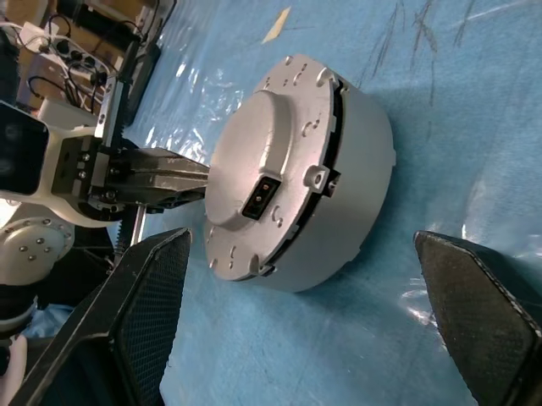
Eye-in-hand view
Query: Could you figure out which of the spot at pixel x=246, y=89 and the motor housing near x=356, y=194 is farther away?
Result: The farther one is the spot at pixel x=246, y=89.
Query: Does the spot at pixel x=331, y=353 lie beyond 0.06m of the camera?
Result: Yep
